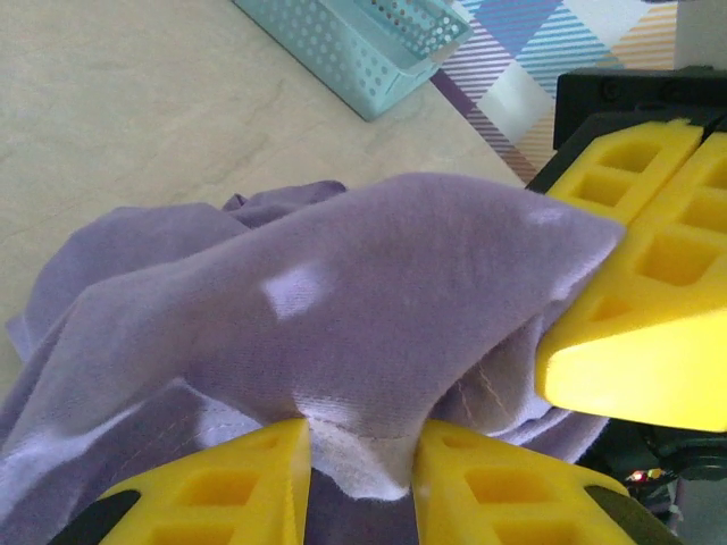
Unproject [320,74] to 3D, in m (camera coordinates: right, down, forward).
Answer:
(-0.043, -0.237, 0.527)

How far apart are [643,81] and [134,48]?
470 millimetres

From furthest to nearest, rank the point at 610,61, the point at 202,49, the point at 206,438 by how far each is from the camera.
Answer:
1. the point at 610,61
2. the point at 202,49
3. the point at 206,438

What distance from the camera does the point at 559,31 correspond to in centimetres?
58.4

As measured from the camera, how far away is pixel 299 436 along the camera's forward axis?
0.268 ft

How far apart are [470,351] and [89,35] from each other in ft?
1.641

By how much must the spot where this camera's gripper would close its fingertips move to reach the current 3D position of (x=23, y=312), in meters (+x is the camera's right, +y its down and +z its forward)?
(-0.189, -0.013, 0.157)

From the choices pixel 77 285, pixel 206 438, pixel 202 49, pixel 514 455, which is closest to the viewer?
pixel 514 455

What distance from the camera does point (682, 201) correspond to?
0.083 meters

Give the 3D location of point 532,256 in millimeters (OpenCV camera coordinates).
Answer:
(29, -3, 75)

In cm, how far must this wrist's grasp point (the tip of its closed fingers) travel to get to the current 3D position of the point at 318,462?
1.0

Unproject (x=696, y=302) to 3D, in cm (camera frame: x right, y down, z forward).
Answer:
(5.3, 0.4, 6.9)

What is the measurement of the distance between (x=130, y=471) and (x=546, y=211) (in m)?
0.111

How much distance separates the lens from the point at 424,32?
0.628 metres

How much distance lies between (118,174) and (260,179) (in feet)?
0.399

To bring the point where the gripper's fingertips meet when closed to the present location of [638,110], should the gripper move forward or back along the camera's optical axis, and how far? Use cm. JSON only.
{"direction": "forward", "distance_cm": 2.2}

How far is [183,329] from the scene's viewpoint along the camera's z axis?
0.086 metres

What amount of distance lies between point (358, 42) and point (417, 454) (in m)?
0.475

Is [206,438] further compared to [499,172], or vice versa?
[499,172]

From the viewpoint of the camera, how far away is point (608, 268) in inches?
3.18

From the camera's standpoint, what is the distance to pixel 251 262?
0.271 feet

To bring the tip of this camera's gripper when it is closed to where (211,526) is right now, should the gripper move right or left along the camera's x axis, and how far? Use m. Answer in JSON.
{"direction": "left", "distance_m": 0.020}

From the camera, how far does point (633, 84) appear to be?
4.62 inches

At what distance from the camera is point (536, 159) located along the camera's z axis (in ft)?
2.233

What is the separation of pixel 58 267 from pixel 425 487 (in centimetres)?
26.9

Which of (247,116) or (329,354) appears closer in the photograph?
(329,354)

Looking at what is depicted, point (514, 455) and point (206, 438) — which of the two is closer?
point (514, 455)
